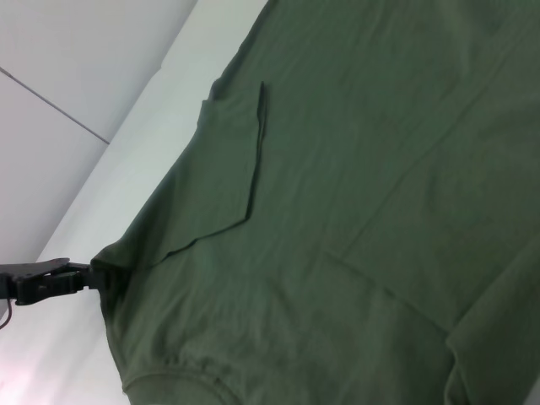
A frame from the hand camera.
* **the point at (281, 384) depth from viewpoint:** 11.6 inches
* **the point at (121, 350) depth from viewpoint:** 18.2 inches
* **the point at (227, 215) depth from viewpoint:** 17.4 inches
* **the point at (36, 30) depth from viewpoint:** 33.5 inches
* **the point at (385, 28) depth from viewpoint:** 16.4 inches
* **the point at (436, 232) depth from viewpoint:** 10.7 inches
